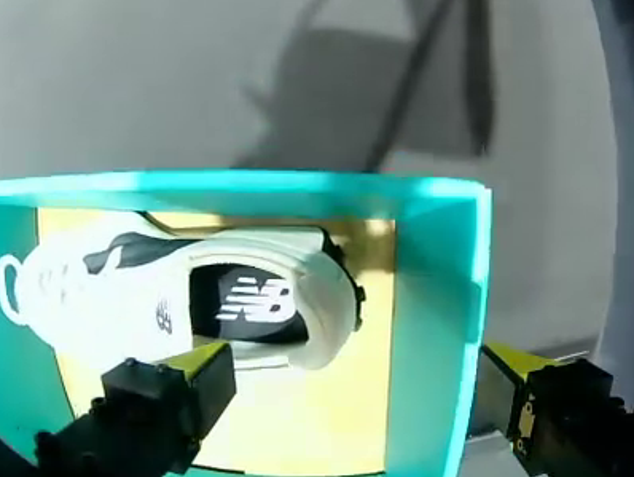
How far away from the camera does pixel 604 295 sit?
28.9cm

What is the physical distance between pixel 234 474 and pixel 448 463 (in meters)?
0.239

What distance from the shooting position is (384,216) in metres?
0.238

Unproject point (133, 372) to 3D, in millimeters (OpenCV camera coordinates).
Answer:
(-50, 35, 75)

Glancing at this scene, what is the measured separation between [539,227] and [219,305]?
0.293 meters

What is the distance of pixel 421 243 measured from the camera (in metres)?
0.211

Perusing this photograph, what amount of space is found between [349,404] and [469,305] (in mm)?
190

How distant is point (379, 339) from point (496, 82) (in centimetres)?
26.3

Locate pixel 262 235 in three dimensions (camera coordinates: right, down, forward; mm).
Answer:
(-37, -2, 225)

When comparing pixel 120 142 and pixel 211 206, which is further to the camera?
pixel 120 142

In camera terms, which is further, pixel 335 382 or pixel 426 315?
pixel 335 382

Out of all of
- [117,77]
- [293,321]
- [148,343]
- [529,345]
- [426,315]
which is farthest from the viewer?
[529,345]

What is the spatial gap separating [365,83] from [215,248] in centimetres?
18.4

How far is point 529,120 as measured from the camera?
267mm

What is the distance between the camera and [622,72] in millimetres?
264

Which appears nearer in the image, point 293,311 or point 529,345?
point 293,311

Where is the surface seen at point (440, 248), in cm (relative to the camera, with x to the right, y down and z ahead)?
(6.8, 0.6, 17.8)

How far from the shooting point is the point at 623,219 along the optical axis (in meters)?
0.282

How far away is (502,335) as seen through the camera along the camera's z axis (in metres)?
0.287

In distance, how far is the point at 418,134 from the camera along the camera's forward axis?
0.267 meters

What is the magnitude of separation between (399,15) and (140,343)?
1.075 ft

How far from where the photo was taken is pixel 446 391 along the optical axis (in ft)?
0.527

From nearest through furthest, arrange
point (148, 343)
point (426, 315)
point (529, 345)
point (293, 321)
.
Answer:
point (148, 343) → point (426, 315) → point (293, 321) → point (529, 345)
